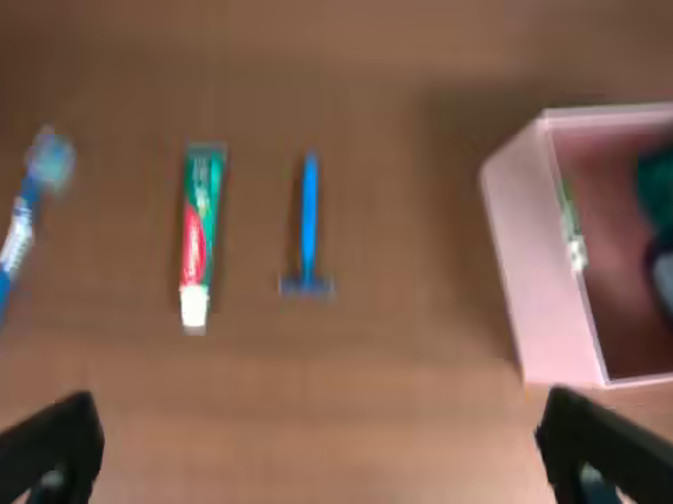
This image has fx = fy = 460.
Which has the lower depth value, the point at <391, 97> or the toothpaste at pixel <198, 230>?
the toothpaste at pixel <198, 230>
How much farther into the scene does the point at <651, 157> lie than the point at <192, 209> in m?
0.069 m
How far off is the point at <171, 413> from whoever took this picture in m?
0.334 m
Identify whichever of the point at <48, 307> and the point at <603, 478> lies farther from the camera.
the point at <48, 307>
